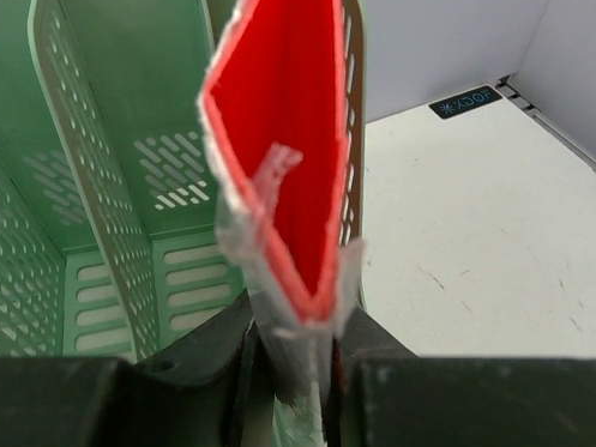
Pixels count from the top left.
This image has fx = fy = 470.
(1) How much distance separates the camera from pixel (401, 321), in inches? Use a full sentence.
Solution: The depth of pixel (401, 321) is 17.0 inches.
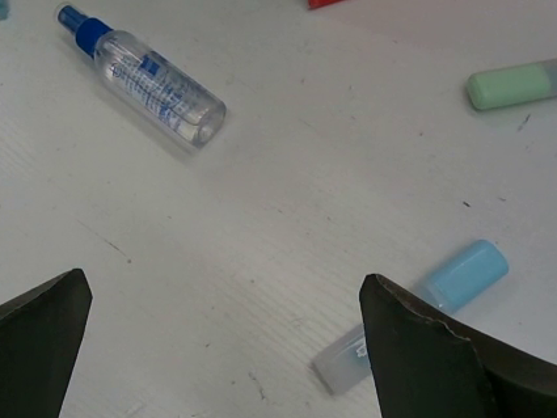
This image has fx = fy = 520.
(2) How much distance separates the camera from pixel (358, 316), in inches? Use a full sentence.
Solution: The depth of pixel (358, 316) is 11.3 inches.
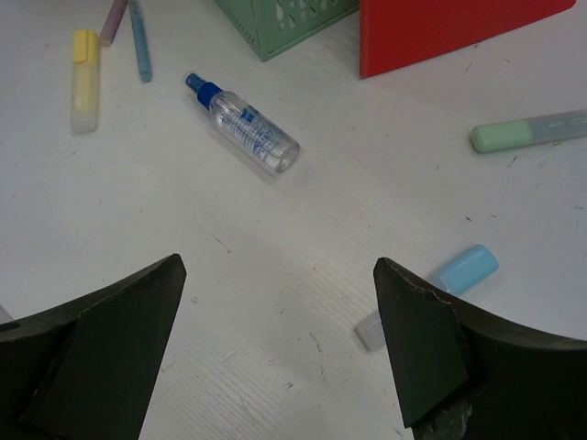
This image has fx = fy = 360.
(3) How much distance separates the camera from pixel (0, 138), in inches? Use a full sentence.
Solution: The depth of pixel (0, 138) is 13.8 inches.
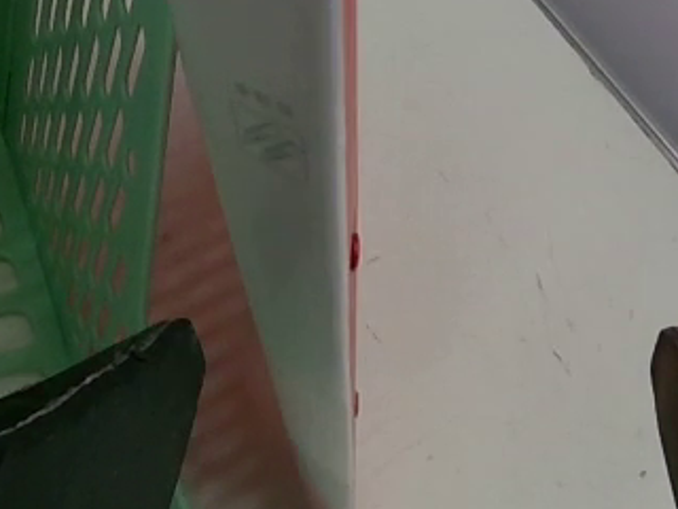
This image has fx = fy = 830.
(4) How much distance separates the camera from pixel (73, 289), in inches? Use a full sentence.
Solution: The depth of pixel (73, 289) is 12.2 inches.
